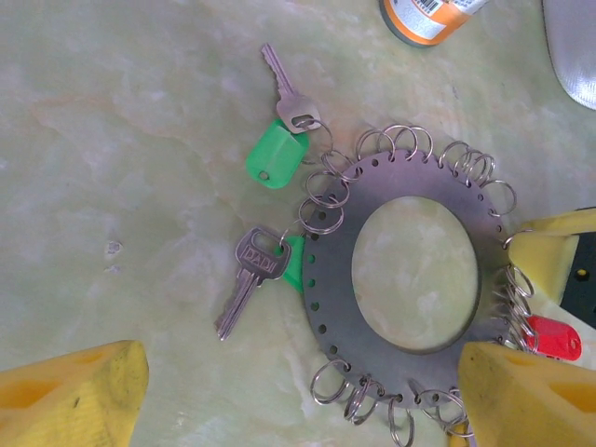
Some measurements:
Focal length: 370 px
Query: If I poke the right side of the silver metal key located at (253, 270), as seen in the image, does it move closer to the orange pill bottle located at (424, 14)?
[A] yes
[B] no
Result: [B] no
Query: Viewing this image upside down (turned, not mirrored), which side of the silver metal key located at (253, 270) is the orange pill bottle located at (424, 14) on, left or right?
[A] left
[B] right
Result: [A] left
Query: Looking from the bottom of the picture upward, is the silver metal key located at (253, 270) seen later than the orange pill bottle located at (424, 14)?
[A] yes
[B] no
Result: [B] no
